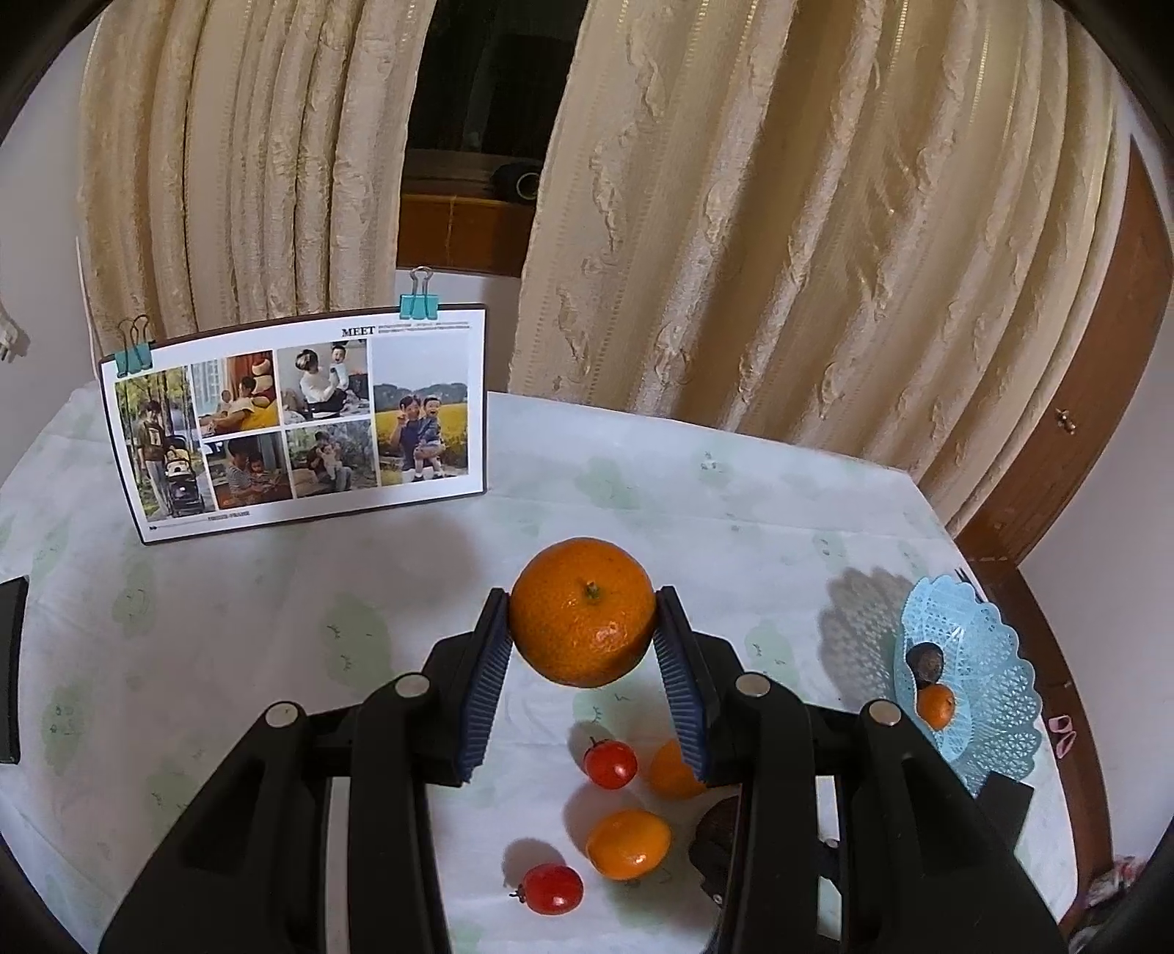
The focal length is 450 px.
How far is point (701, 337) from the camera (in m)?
0.671
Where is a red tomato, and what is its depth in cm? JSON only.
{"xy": [609, 763], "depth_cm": 19.7}
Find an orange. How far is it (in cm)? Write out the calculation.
Pixel: (580, 601)
Opposite edges: (581, 538), (581, 687)
Apparent size = 687 - 538 = 149 px
True size: about 3.9 cm
Depth = focal length * true size / apparent size = 450 * 3.9 / 149 = 11.8 cm
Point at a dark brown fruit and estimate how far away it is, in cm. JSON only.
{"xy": [927, 660], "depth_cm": 27.0}
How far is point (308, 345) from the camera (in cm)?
23.9
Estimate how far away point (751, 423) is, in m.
0.755
